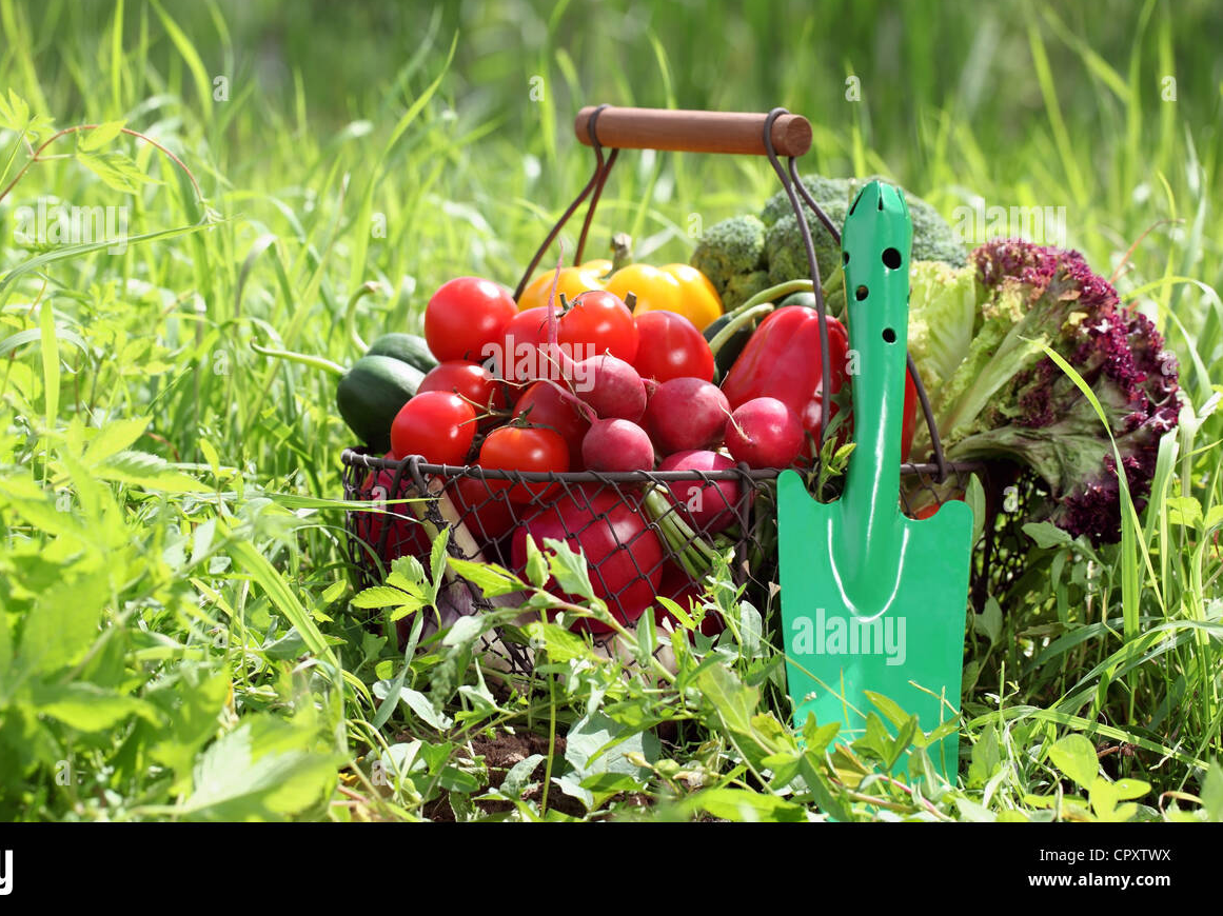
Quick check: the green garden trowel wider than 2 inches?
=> Yes
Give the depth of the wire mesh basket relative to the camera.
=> About 32.9 inches
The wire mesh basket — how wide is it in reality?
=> About 10.4 inches
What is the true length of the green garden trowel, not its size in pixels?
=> About 10.4 inches
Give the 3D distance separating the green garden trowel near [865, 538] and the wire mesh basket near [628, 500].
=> About 4.6 inches
